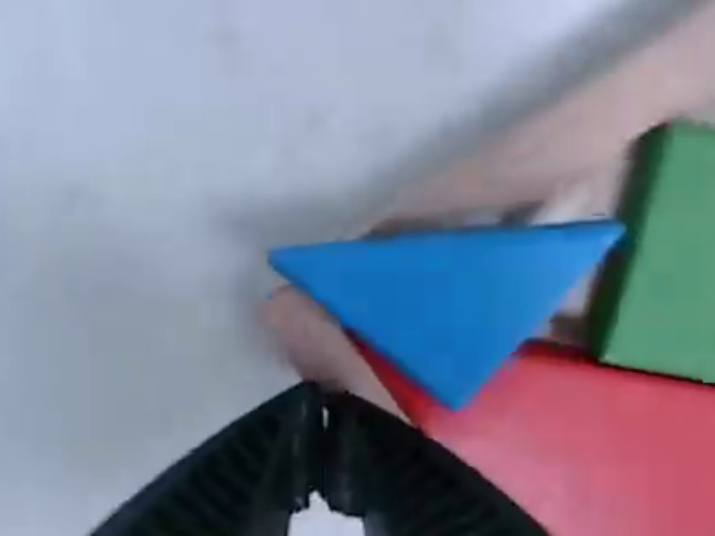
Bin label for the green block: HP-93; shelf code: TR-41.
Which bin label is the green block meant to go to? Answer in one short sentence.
The green block should go to the bin labelled HP-93.
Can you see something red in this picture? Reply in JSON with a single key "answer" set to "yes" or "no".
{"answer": "yes"}
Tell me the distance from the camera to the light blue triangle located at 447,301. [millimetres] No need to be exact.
roughly 105 mm
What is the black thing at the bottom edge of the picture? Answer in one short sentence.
It is your own gripper, with its ridged black fingers.
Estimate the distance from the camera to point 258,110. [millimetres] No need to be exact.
roughly 116 mm
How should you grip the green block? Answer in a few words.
Gently, by two opposite sides.
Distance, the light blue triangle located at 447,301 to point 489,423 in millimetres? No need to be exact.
roughly 23 mm
